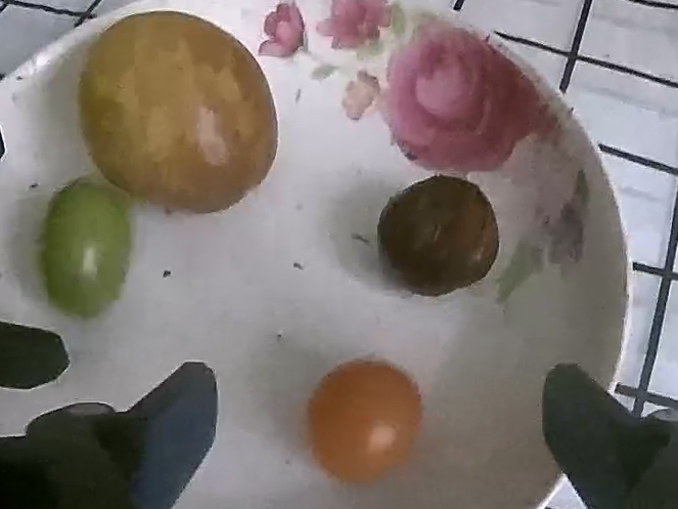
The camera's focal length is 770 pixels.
Which one is physically more compact, the large yellow fruit seen at x=177, y=112 or the small orange fruit seen at x=363, y=421?
Answer:
small orange fruit
Assess: is the dark brown fruit seen at x=438, y=235 too wide for a finger spread of 6.6 cm?
Answer:
No
To get to the small orange fruit seen at x=363, y=421 in this view, which way must the large yellow fruit seen at x=177, y=112 slide, left or right?
Answer:
right
in this photo, which way does the white flowered plate seen at x=555, y=137 have to slide to end up at the dark brown fruit seen at x=438, y=235: right or left?
Answer:
left
Does the large yellow fruit seen at x=177, y=112 need to move down or up in the image so that it reaches the small orange fruit seen at x=363, y=421?
Answer:
down
Toward the dark brown fruit seen at x=438, y=235, does the large yellow fruit seen at x=177, y=112 need to move up or down in the image?
Answer:
down
When the dark brown fruit seen at x=438, y=235 is moved to the white flowered plate seen at x=555, y=137, is the motion up or down in the image?
Answer:
up
